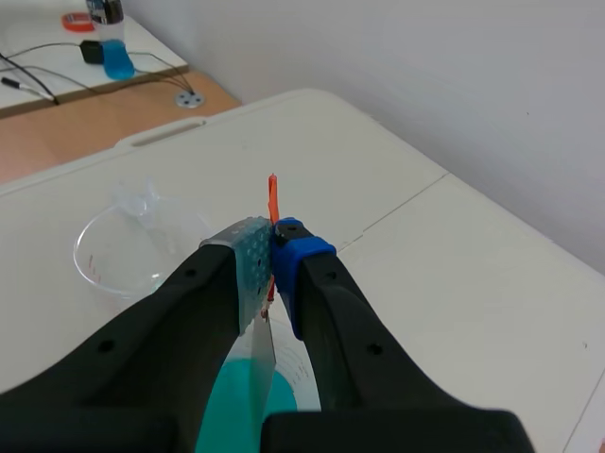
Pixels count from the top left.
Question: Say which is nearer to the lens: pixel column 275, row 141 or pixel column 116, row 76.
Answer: Pixel column 275, row 141

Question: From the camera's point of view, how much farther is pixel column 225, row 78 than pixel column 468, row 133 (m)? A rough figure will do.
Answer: 0.39 m

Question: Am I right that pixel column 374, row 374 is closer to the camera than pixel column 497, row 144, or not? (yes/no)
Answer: Yes

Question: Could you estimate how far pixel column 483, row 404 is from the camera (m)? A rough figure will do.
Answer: 0.33 m

